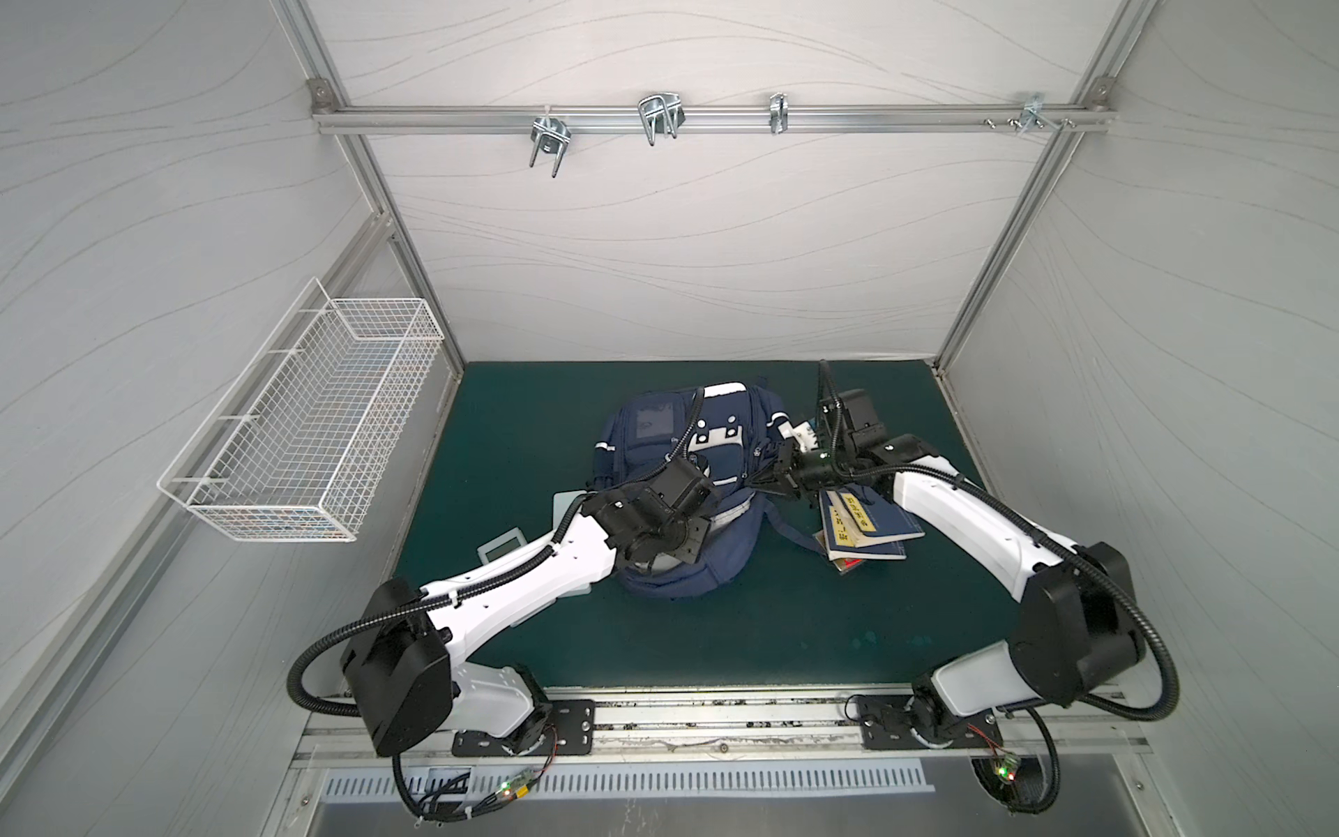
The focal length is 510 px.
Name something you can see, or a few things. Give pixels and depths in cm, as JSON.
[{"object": "white slotted cable duct", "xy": [901, 772], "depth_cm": 72.5}]
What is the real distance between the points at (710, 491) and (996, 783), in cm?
62.7
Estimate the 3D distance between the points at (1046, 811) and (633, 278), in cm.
109.5
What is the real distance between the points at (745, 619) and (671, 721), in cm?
18.7
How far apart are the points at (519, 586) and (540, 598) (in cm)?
3.1
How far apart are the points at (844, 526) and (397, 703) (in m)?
0.74
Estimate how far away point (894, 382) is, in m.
1.22
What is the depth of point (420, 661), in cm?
39.9
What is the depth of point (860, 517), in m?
0.92
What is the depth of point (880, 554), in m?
0.89
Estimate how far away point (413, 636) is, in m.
0.47
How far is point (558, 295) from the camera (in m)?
1.11
